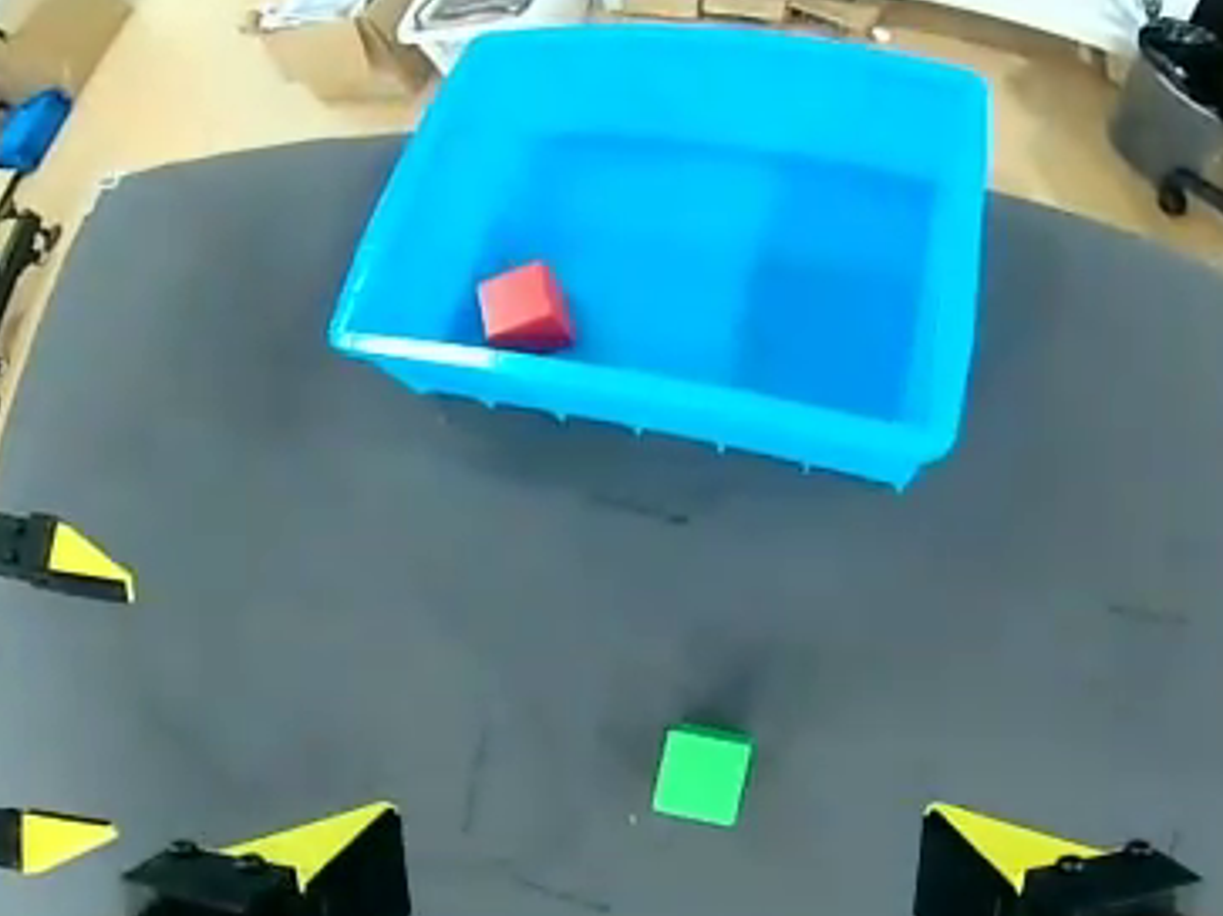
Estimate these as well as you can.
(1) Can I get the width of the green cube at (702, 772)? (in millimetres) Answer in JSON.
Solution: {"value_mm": 31}
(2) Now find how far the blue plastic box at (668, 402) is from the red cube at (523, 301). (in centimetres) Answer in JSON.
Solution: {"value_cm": 10}
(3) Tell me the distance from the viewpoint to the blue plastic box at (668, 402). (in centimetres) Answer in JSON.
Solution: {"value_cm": 21}
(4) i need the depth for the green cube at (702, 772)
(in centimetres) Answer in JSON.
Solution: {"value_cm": 24}
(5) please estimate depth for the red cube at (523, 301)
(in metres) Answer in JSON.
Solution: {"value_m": 0.26}
